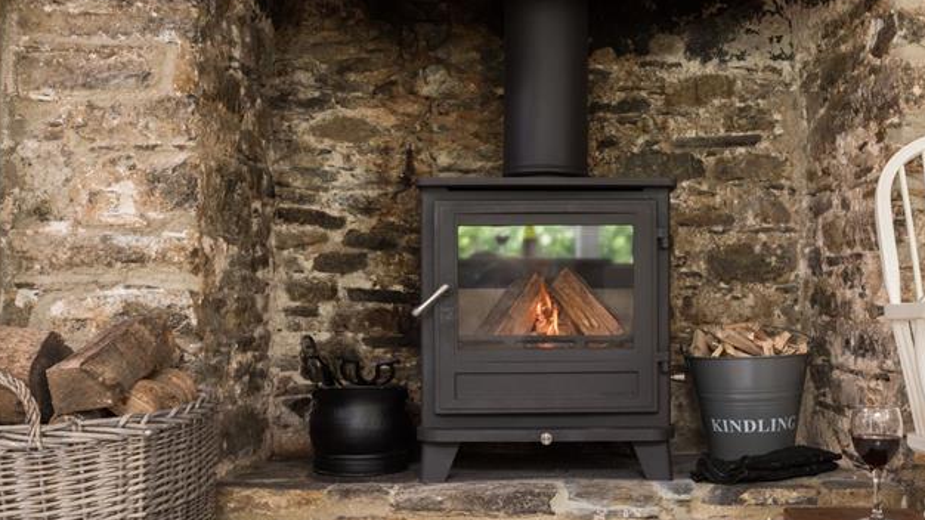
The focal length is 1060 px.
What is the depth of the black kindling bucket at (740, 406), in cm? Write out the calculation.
Opposite edges: (687, 370), (807, 370)
Actual size ≈ 31.9 cm
Apparent size = 807 - 687 = 120 px
Depth = focal length * actual size / apparent size = 1060 * 31.9 / 120 = 281.8 cm
